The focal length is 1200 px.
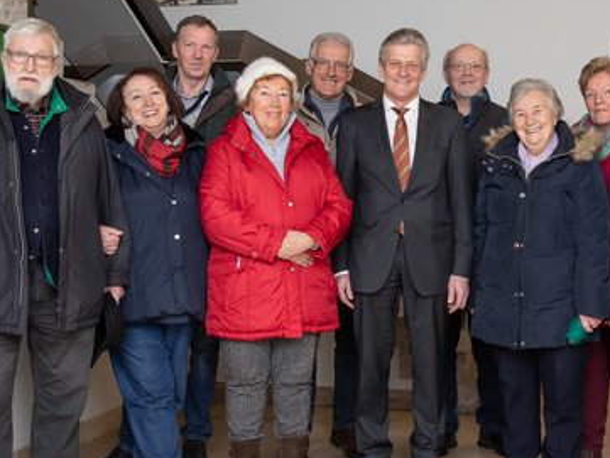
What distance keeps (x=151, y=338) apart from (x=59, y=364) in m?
0.35

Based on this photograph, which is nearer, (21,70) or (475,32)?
(21,70)

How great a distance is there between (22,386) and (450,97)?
2090 mm

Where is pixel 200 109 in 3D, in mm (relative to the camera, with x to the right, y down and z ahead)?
(-403, -462, 4610)

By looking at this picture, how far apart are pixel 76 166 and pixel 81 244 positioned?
250 millimetres

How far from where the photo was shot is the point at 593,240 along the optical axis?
410 centimetres

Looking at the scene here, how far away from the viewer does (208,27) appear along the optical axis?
4.55 metres

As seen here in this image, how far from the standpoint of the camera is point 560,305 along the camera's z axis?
162 inches

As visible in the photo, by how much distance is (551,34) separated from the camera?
7319mm

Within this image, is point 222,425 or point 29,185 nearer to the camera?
point 29,185

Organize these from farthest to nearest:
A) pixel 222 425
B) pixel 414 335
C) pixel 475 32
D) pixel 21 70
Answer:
pixel 475 32 > pixel 222 425 > pixel 414 335 > pixel 21 70

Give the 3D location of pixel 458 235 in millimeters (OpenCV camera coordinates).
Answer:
(558, 24, 4365)

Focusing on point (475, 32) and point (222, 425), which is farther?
point (475, 32)

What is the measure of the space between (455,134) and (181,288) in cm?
115

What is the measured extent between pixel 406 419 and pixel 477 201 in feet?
5.76

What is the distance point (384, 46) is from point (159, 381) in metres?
1.46

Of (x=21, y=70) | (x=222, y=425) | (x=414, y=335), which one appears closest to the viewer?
(x=21, y=70)

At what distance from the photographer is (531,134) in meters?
4.15

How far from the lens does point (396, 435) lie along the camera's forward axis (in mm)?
5428

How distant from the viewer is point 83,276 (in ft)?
12.7

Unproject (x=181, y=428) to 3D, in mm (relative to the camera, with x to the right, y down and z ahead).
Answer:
(-518, 836, 5052)

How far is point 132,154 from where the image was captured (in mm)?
4132

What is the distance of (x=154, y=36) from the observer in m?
5.73
